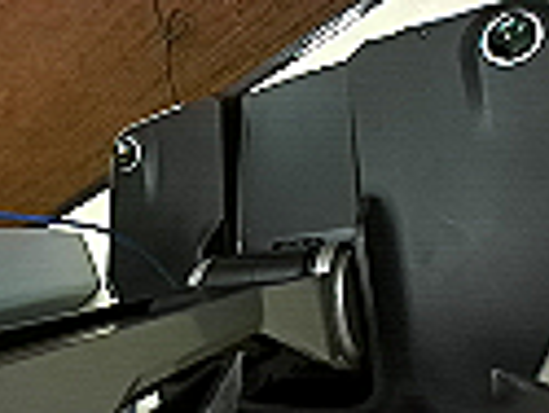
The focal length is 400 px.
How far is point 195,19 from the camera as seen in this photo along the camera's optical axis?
3.117 feet

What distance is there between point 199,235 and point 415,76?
34.2 centimetres

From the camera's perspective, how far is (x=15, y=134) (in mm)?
1240

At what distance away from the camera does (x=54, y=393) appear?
0.167 meters

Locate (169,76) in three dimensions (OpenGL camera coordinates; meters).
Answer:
(-0.251, 0.313, -0.980)

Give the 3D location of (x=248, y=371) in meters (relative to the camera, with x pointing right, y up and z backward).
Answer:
(-0.023, -0.150, -0.364)

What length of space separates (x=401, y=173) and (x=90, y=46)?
1020 mm

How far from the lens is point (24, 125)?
4.012 feet

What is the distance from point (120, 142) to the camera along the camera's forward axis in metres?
0.656

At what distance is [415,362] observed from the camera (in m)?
0.370

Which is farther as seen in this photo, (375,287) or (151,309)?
(375,287)

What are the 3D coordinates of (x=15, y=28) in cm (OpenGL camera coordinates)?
(-77.6, 53.8, -126.1)

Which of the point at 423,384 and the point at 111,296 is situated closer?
the point at 423,384

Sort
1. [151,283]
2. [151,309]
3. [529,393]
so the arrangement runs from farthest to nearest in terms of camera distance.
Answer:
[151,283]
[151,309]
[529,393]

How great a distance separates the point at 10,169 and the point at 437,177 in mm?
1268

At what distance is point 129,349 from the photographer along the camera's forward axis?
19.4cm

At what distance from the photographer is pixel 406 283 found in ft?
1.274

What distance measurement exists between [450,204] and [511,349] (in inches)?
5.68

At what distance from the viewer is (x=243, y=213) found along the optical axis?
564mm

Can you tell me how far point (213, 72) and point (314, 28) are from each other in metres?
0.255

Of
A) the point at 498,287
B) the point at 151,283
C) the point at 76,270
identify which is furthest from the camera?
the point at 76,270

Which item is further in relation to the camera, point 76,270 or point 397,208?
point 76,270

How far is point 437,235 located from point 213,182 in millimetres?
310
